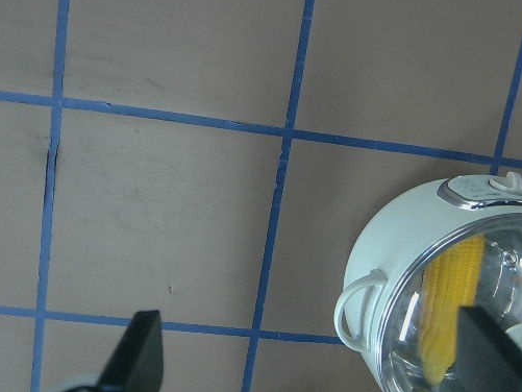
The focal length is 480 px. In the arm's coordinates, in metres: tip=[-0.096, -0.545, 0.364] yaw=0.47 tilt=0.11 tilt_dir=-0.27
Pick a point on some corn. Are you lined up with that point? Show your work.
Corn: pixel (450, 275)
Spot straight below the gripper: (251, 140)
Error right in the image ≈ 0.186 m
Error up in the image ≈ -0.122 m
Image right, in the arm's axes = (cos(yaw), sin(yaw)) = (cos(0.47), sin(0.47)) = (0.892, 0.453)
Image up, in the arm's axes = (-sin(yaw), cos(yaw)) = (-0.453, 0.892)
Move = error right * image right + error up * image up = 0.186 * (0.892, 0.453) + (-0.122) * (-0.453, 0.892) = (0.221, -0.025) m
New position = tip + move = (-0.096, -0.545) + (0.221, -0.025) = (0.125, -0.570) m
Distance to move = sqrt(0.221^2 + (-0.025)^2) = 0.222 m
Lined up (within 0.02 m)? 0.222 >= 0.02, so no
